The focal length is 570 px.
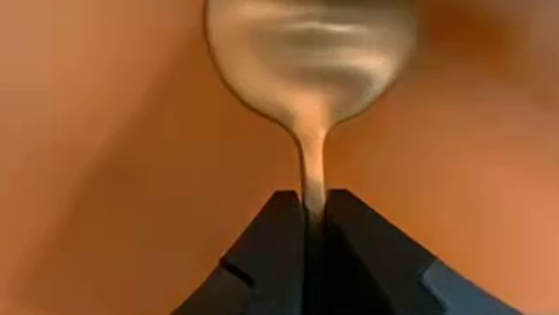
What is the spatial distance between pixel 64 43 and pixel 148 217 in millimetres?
43

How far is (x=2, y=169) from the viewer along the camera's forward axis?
0.392ft

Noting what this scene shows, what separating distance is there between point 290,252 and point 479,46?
8.2 cm

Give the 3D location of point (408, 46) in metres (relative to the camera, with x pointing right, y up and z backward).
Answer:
(0.026, 0.022, -0.113)

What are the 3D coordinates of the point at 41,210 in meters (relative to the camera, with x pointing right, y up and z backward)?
(-0.051, -0.011, -0.120)

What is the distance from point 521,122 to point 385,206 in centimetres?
3.9

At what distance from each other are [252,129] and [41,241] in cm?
5.1

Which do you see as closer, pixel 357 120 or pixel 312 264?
pixel 312 264

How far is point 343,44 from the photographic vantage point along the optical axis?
11.0cm

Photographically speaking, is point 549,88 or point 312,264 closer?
point 312,264

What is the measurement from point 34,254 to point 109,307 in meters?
0.019

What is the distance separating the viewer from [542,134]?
0.443 ft

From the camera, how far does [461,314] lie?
0.064 metres

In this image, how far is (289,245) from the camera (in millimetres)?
81

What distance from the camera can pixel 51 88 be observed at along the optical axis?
4.82 inches

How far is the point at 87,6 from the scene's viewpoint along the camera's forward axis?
125mm

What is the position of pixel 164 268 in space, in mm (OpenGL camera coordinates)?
(-25, -23, -122)

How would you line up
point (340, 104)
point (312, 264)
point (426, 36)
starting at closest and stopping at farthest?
point (312, 264)
point (340, 104)
point (426, 36)

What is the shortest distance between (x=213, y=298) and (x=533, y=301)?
91 millimetres

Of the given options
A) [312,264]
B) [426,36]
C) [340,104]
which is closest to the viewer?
[312,264]

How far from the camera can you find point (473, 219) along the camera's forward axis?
13.0 cm

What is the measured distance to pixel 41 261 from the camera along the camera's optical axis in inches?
4.68
